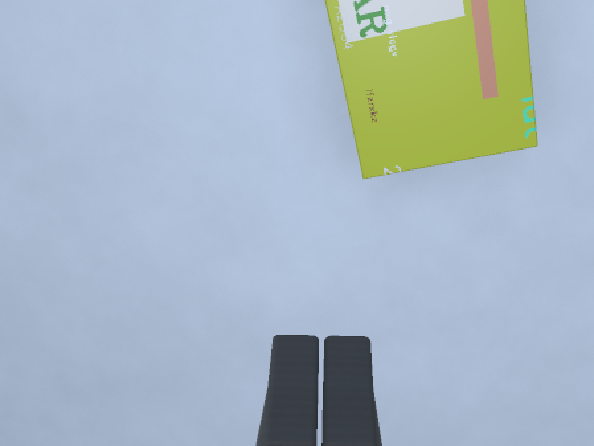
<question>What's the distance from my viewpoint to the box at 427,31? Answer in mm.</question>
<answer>264 millimeters.</answer>
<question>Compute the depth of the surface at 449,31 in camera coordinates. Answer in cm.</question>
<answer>26.2 centimeters.</answer>
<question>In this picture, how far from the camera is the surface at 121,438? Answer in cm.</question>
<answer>42.9 centimeters.</answer>
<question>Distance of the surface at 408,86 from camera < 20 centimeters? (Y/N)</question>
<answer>N.</answer>
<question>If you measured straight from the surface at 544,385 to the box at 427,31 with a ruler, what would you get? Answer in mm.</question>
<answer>245 millimeters.</answer>
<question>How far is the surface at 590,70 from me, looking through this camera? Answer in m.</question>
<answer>0.279 meters.</answer>
